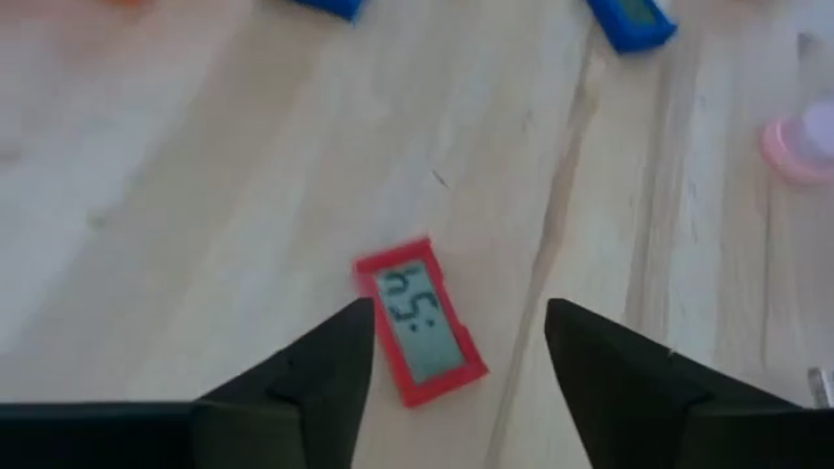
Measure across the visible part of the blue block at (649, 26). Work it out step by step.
Real size ≈ 4.2 cm
Endpoints: (602, 26), (676, 26)
Size in pixels = 676 − 602 = 74 px
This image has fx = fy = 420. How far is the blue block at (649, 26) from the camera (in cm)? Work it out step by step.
Distance = focal length × real size / size in pixels = 420 × 4.2 / 74 = 23.8 cm
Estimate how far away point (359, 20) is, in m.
0.239
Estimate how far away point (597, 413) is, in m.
0.082
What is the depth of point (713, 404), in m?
0.058
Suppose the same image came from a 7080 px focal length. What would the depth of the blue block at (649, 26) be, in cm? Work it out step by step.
Distance = focal length × real size / size in pixels = 7080 × 4.2 / 74 = 401.8 cm
